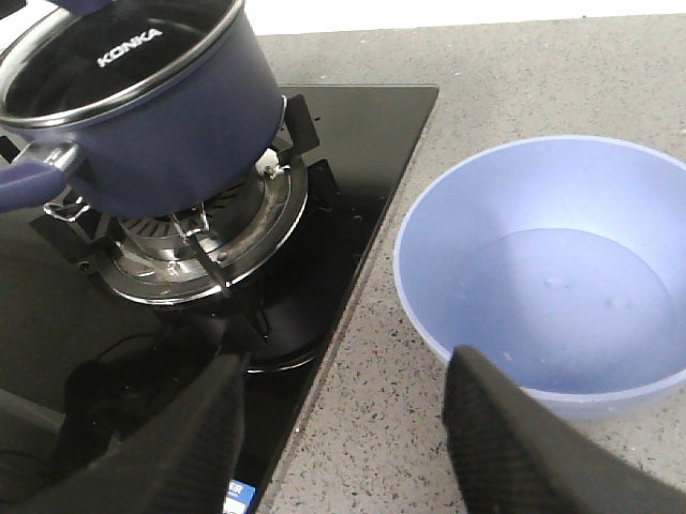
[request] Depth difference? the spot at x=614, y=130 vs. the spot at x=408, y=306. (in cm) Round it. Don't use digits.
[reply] fourteen centimetres
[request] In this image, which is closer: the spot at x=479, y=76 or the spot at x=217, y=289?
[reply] the spot at x=217, y=289
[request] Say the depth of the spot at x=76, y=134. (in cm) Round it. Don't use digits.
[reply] twenty-seven centimetres
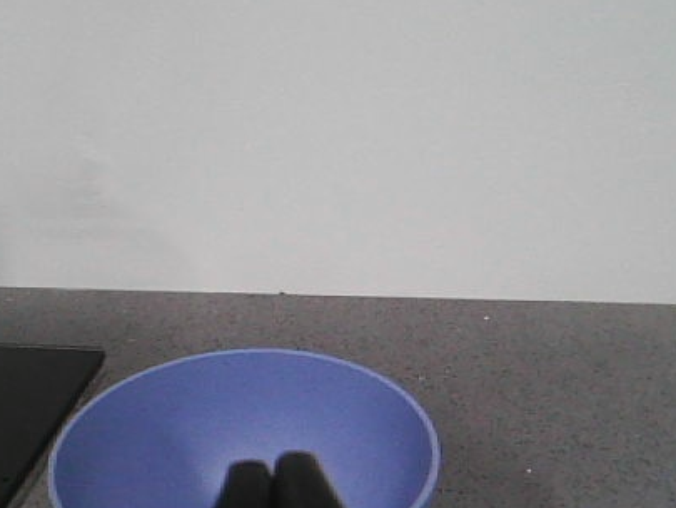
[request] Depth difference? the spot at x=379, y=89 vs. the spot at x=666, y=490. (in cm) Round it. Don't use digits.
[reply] fourteen centimetres
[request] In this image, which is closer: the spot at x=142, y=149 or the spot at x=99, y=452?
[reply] the spot at x=99, y=452
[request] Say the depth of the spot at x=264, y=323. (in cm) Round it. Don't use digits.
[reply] fifty-seven centimetres
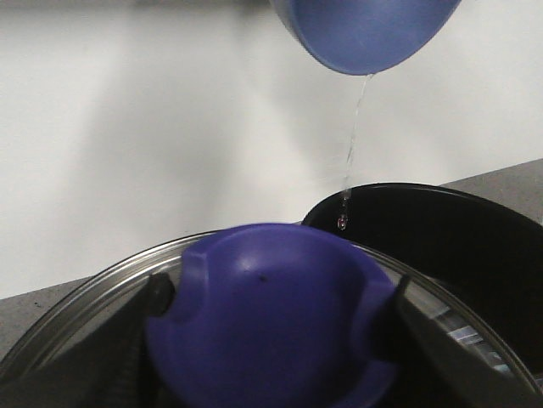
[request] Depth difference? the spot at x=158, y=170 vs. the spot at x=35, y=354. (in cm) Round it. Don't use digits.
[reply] twenty-seven centimetres
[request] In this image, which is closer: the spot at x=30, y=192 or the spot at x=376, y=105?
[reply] the spot at x=30, y=192
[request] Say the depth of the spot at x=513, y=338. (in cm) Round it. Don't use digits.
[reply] thirty-one centimetres
